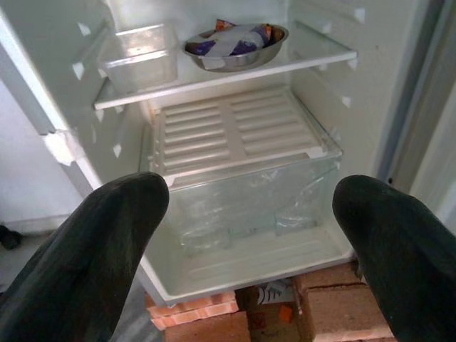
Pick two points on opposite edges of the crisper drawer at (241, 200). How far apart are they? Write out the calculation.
Real span ≈ 40.1 cm
Endpoints: (220, 98), (258, 280)
Span in pixels = √((258 − 220)² + (280 − 98)²) = 186 px
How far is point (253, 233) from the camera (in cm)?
64.9
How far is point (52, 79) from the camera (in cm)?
29.6
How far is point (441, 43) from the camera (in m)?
0.291
